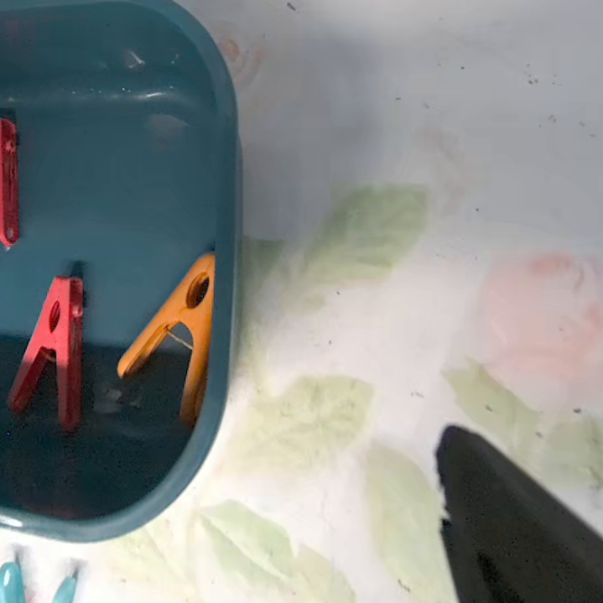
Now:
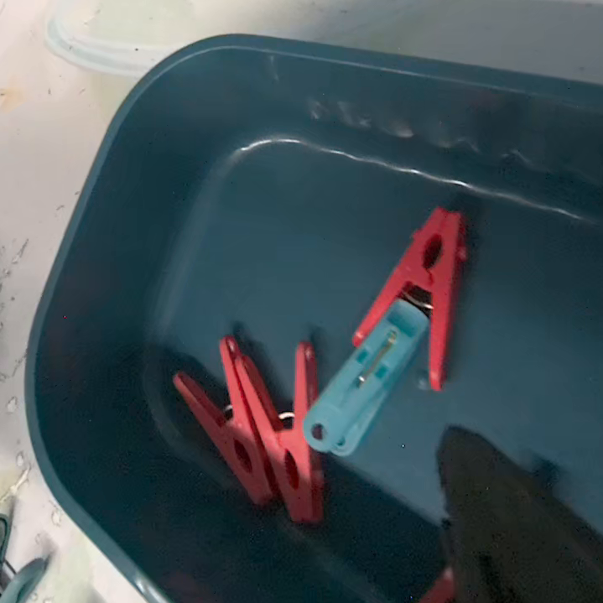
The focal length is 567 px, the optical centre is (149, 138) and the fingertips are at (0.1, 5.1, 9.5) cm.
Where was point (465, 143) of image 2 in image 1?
[1, 66]
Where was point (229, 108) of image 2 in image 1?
out of view
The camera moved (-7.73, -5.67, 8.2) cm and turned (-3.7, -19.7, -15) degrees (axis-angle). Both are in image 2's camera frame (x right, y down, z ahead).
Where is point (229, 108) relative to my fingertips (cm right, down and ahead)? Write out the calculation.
In image 1: out of view, so can't triangulate
Depth by eye ~ 24.0 cm
Right of the camera = (x - centre x) * depth / focal length = (229 - 149) * 24.0 / 567 = 3.4 cm
Down from the camera = (y - centre y) * depth / focal length = (108 - 138) * 24.0 / 567 = -1.3 cm
From the fingertips = (right, down, depth) - fingertips = (3.4, -1.3, 24.0) - (0.1, 5.1, 9.5) = (3.3, -6.4, 14.5) cm
Between the fingers? no
